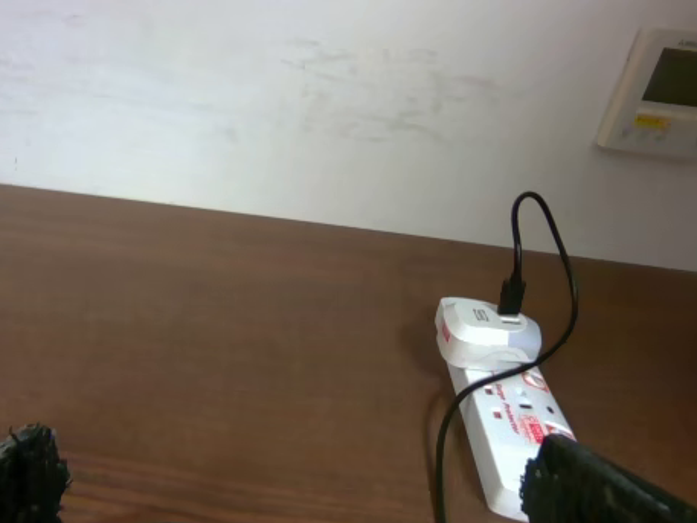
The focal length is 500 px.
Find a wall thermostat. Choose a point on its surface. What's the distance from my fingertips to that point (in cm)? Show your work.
Where the fingertips would meet: pixel (299, 454), depth ≈ 9.5 cm
Wall thermostat: pixel (679, 99), depth ≈ 53.3 cm
Ahead = object depth - fingertip depth = 53.3 - 9.5 = 43.8 cm
Right of the fingertips ≈ 41.2 cm
Down from the fingertips ≈ -22.3 cm
Distance = √(ahead² + right² + down²) = √(43.8² + 41.2² + (-22.3)²) = 64.1 cm
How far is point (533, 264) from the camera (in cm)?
60.0
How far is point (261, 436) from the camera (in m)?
0.319
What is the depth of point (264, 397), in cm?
34.9
